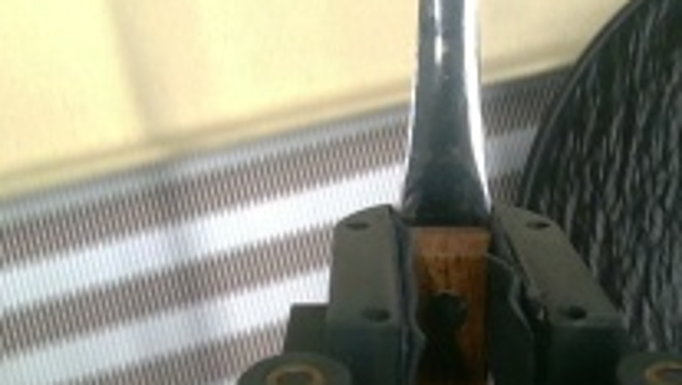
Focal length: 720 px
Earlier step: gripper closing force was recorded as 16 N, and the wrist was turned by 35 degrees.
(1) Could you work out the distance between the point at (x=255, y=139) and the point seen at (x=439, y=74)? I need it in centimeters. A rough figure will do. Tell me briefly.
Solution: Approximately 11 centimetres.
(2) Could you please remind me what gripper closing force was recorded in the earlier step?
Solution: The recorded gripper closing force was 16 N.
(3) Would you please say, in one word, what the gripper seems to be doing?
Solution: Holding
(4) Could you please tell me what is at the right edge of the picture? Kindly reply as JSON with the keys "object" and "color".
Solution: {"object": "round item with a rippled surface, possibly a plate", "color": "black"}
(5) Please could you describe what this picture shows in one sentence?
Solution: A dark gripper has a shiny metal piece and a brown, wood-like part between its jaws, above a striped surface with a pale yellow area behind it and a round black item at the side.
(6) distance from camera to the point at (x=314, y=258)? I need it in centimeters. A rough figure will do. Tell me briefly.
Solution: Around 20 centimetres.
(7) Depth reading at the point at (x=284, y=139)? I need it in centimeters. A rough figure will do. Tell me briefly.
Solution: Close to 20 centimetres.
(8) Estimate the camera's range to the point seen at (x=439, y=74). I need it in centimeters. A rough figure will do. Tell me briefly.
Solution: Roughly 9 centimetres from the viewpoint.
